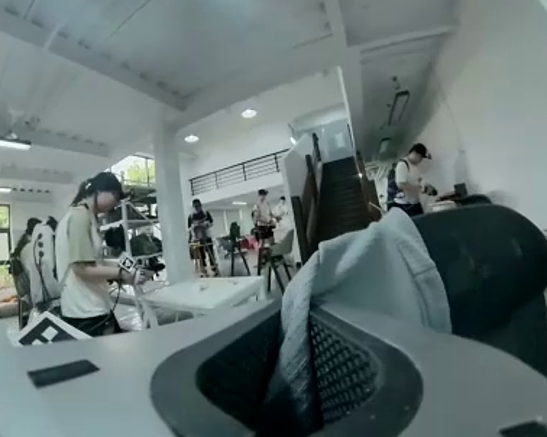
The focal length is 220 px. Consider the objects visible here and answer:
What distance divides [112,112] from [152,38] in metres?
1.435

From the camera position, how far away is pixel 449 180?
108.59 inches

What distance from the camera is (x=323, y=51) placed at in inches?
71.16

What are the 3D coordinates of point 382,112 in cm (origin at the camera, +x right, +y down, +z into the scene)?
(211.4, -204.2, 360.8)

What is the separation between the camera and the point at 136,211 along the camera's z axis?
2.501 meters

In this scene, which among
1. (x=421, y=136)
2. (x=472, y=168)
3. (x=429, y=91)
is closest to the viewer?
(x=472, y=168)

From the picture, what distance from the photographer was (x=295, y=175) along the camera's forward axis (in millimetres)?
4632

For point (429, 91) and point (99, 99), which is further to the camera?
point (429, 91)

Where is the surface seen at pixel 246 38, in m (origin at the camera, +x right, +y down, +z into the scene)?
(-0.287, -1.704, 1.675)

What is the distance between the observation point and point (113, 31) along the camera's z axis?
48.06 inches

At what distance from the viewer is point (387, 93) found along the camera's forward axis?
294.3 centimetres

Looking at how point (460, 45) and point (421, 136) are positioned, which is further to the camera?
point (421, 136)

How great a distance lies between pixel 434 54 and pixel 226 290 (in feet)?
11.778

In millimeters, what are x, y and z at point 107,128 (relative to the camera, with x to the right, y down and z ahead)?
(-2534, -1291, 2715)

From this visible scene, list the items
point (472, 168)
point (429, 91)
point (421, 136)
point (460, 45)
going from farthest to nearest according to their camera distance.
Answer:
1. point (421, 136)
2. point (429, 91)
3. point (472, 168)
4. point (460, 45)

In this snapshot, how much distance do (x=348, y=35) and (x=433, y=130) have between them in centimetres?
229.8

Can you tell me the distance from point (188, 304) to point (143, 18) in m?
2.199

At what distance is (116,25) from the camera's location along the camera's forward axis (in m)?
1.175

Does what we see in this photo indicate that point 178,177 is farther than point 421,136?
No

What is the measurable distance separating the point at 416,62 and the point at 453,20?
929mm

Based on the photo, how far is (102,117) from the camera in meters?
2.427

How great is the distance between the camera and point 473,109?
1.604 metres

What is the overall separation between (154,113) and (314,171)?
4621mm
